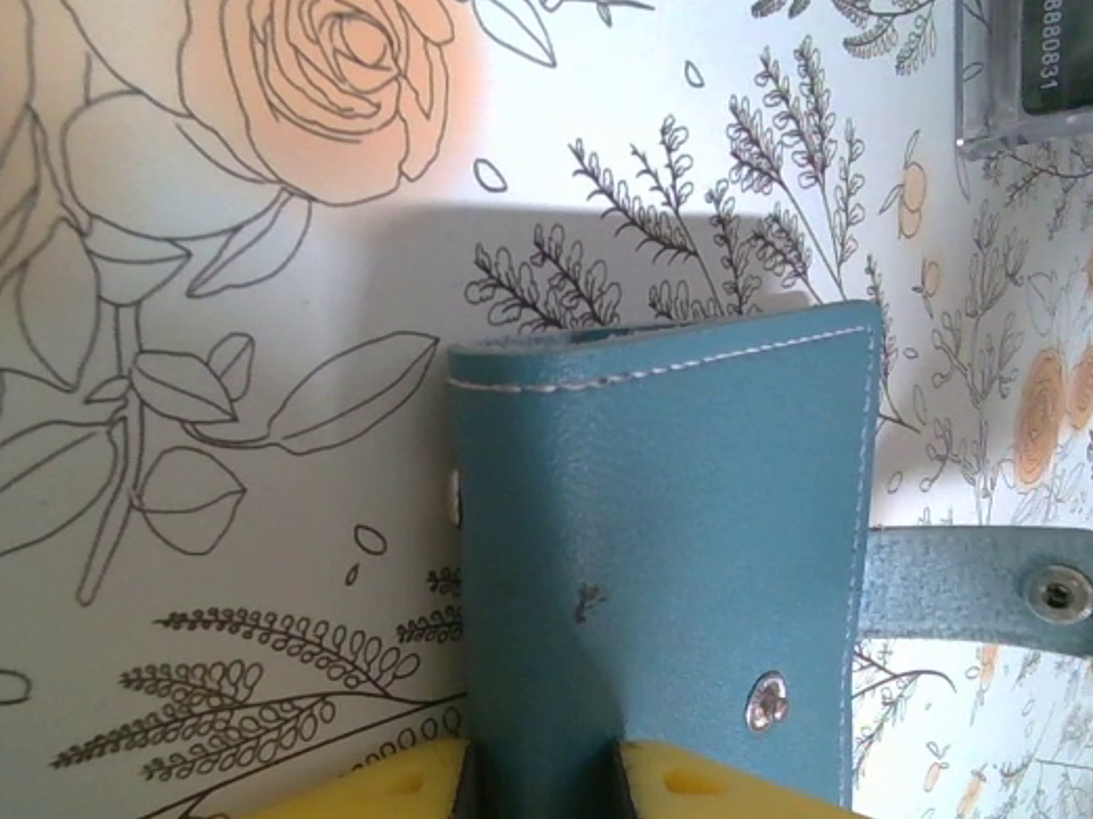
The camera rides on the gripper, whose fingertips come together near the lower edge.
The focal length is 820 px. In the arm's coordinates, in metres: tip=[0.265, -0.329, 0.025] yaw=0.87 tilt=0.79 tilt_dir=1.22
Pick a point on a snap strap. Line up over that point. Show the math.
Snap strap: at (993, 587)
Where the gripper would land: (544, 779)
Offset right in the picture ≈ 0.079 m
Offset up in the picture ≈ 0.008 m
Picture right, in the arm's axes = (cos(yaw), sin(yaw)) = (cos(0.87), sin(0.87)) = (0.645, 0.764)
Picture up, in the arm's axes = (-sin(yaw), cos(yaw)) = (-0.764, 0.645)
Move = offset right × picture right + offset up × picture up = 0.079 × (0.645, 0.764) + 0.008 × (-0.764, 0.645) = (0.045, 0.066) m
Goal = tip + move = (0.265, -0.329) + (0.045, 0.066) = (0.310, -0.263) m
Distance to move = √(0.045² + 0.066²) = 0.080 m
Lined up to begin with (within 0.02 m)? 0.080 ≥ 0.02, so no
